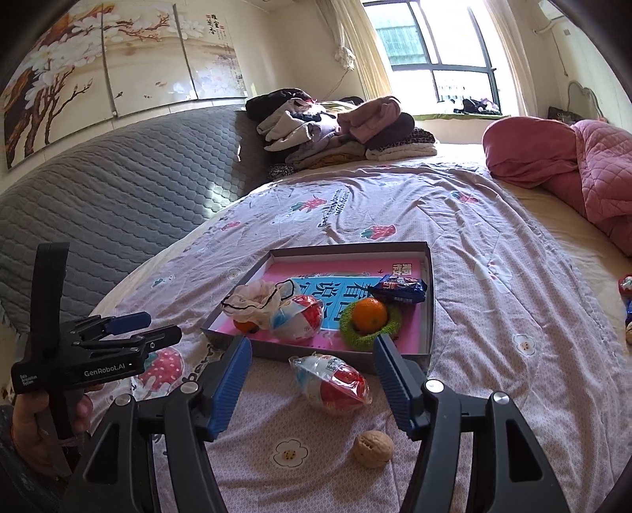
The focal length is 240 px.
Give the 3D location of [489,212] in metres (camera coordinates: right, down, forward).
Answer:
(0.405, -0.147, 0.437)

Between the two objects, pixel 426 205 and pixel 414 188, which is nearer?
pixel 426 205

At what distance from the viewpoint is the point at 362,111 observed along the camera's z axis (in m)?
1.049

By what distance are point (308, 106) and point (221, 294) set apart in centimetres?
141.8

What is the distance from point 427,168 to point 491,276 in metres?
0.599

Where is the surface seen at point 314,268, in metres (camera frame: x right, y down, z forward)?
(0.001, -0.013, 0.439)

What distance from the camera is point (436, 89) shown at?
2218 mm

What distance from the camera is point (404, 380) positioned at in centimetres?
7.9

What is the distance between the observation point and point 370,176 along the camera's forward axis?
830 millimetres

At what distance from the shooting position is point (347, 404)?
0.175 m

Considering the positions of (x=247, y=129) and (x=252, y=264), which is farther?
(x=247, y=129)

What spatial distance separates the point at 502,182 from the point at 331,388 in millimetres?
816

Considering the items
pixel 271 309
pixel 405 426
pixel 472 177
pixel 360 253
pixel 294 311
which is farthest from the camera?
pixel 472 177

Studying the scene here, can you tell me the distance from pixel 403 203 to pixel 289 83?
101.67 inches

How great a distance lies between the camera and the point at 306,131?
1.185 meters

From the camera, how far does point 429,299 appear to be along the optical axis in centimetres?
28.1

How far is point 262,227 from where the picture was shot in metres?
0.671

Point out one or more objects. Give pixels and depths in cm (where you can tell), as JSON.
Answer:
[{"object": "orange", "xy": [369, 315], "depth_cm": 26.4}, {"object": "ring", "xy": [389, 330]}, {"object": "tray", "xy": [429, 300]}, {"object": "walnut", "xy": [373, 448], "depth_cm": 14.9}, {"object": "wrapped egg", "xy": [335, 385], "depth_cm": 18.1}]
